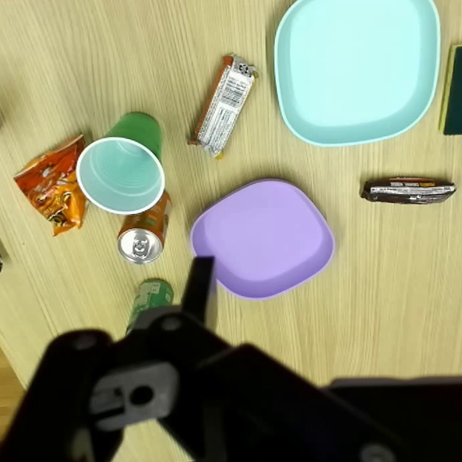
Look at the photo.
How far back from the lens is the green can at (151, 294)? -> roughly 72.1 cm
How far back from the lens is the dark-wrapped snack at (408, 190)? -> roughly 65.4 cm
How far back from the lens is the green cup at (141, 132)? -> roughly 53.8 cm
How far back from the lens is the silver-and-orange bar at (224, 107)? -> roughly 57.9 cm
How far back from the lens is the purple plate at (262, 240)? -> roughly 71.7 cm
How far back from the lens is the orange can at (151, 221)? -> roughly 59.4 cm
